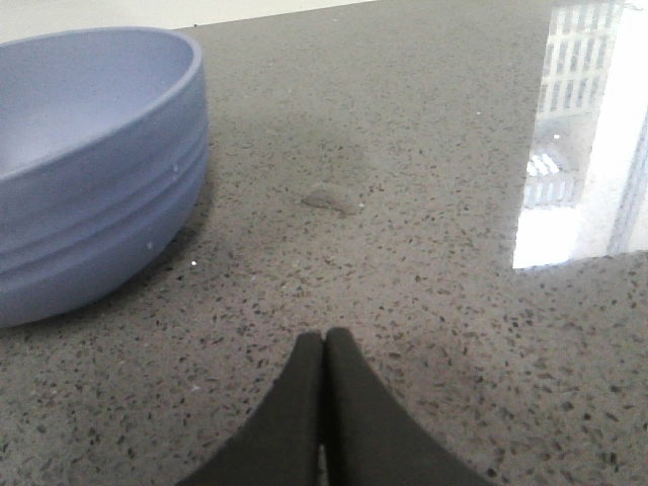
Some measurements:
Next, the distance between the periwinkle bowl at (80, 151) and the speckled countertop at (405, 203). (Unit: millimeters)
Approximately 133 mm.
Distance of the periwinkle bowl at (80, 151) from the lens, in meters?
Approximately 0.13 m.
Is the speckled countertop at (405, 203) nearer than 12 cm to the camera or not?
No.
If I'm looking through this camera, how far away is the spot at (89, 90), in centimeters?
Approximately 25 cm.
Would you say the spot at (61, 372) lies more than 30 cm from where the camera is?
No.
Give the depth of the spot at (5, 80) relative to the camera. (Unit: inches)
Approximately 10 in.
